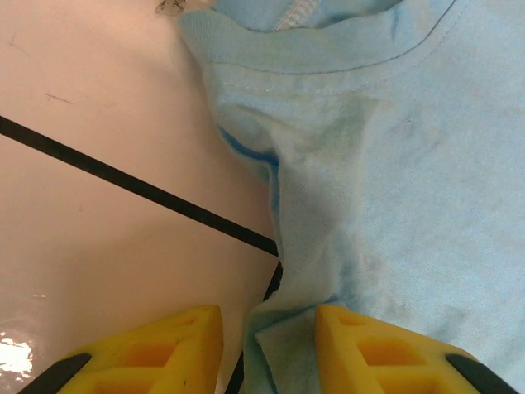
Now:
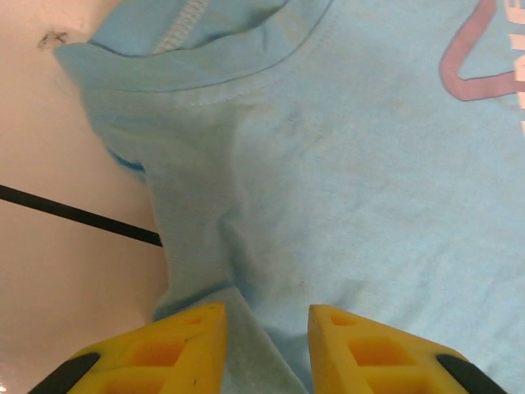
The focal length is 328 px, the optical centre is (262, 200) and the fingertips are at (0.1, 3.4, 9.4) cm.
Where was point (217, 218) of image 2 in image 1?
[333, 226]
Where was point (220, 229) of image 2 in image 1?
[337, 238]
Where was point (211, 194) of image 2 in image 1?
[330, 198]
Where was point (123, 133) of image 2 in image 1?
[246, 118]
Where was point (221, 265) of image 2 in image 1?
[332, 277]
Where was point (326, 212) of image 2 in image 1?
[434, 228]
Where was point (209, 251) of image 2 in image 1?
[323, 261]
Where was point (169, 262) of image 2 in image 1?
[284, 272]
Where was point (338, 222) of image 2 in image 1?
[446, 240]
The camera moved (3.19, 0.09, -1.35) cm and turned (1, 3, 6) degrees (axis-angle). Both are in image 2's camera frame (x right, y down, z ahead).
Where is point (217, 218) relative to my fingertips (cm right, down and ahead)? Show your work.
In image 1: (333, 226)
Lens distortion: small
With the camera's turn undone = (333, 226) rotated by (-1, -3, -6) degrees = (318, 225)
Shift in x = 318 - 217 = 101 px
Pixels from centre = 318 - 262 = 56 px
Depth = (focal length · move right - pixels from centre · move ahead) / shift = (328 · 3.19 - 56 · (-1.35)) / 101 = (1046.32 - (-75.6)) / 101 = 1121.92 / 101 = 11.1 cm
Right of the camera = (x - centre x) · depth / focal length = (217 - 262) · 11.1 / 328 = -1.5 cm
Down from the camera = (y - centre y) · depth / focal length = (218 - 200) · 11.1 / 328 = 0.6 cm
Offset = (right, down, depth) - fingertips = (-1.5, 0.6, 11.1) - (0.1, 3.4, 9.4) = (-1.6, -2.8, 1.7) cm
Between the fingers? no
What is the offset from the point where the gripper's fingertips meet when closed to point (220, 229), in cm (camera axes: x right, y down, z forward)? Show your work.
In image 1: (337, 238)
Lens distortion: small
With the camera's turn undone = (337, 238) rotated by (-1, -3, -6) degrees = (323, 236)
Shift in x = 323 - 220 = 103 px
Pixels from centre = 323 - 262 = 61 px
Depth = (focal length · move right - pixels from centre · move ahead) / shift = (328 · 3.19 - 61 · (-1.35)) / 103 = (1046.32 - (-82.35)) / 103 = 1128.67 / 103 = 11.0 cm
Right of the camera = (x - centre x) · depth / focal length = (220 - 262) · 11.0 / 328 = -1.4 cm
Down from the camera = (y - centre y) · depth / focal length = (229 - 200) · 11.0 / 328 = 1.0 cm
Offset = (right, down, depth) - fingertips = (-1.4, 1.0, 11.0) - (0.1, 3.4, 9.4) = (-1.5, -2.4, 1.6) cm
Between the fingers? no
